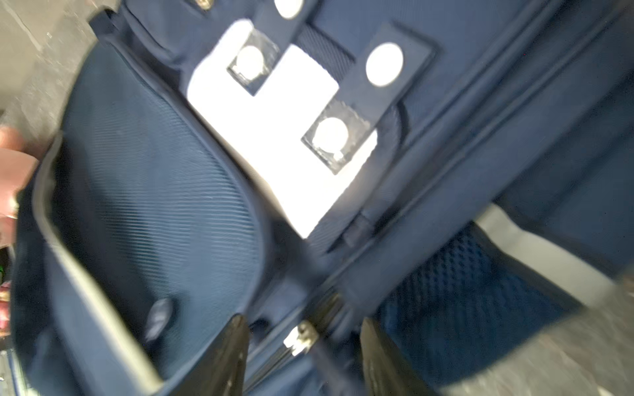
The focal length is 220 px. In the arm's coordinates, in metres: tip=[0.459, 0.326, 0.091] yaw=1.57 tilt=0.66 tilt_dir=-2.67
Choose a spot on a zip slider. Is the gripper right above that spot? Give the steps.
Zip slider: at (302, 337)
Going straight down, the gripper lands at: (310, 314)
Offset right in the image ≈ -0.002 m
Offset up in the image ≈ -0.008 m
Image right, in the arm's axes = (cos(yaw), sin(yaw)) = (cos(1.57), sin(1.57)) = (0.001, 1.000)
Image up, in the arm's axes = (-sin(yaw), cos(yaw)) = (-1.000, 0.001)
Move = offset right · image right + offset up · image up = -0.002 · (0.001, 1.000) + (-0.008) · (-1.000, 0.001) = (0.008, -0.002) m
Target = tip + move = (0.459, 0.326) + (0.008, -0.002) = (0.467, 0.324) m
Distance to move = √(0.008² + (-0.002)²) = 0.008 m
Lined up (within 0.02 m)? 0.008 < 0.02, so yes
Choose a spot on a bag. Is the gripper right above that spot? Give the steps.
Bag: at (208, 219)
Going straight down, the gripper lands at: (310, 314)
Offset right in the image ≈ -0.056 m
Offset up in the image ≈ 0.042 m
Image right, in the arm's axes = (cos(yaw), sin(yaw)) = (cos(1.57), sin(1.57)) = (0.001, 1.000)
Image up, in the arm's axes = (-sin(yaw), cos(yaw)) = (-1.000, 0.001)
Move = offset right · image right + offset up · image up = -0.056 · (0.001, 1.000) + 0.042 · (-1.000, 0.001) = (-0.042, -0.056) m
Target = tip + move = (0.459, 0.326) + (-0.042, -0.056) = (0.417, 0.270) m
Distance to move = √((-0.042)² + (-0.056)²) = 0.070 m
Lined up (within 0.02 m)? 0.070 ≥ 0.02, so no
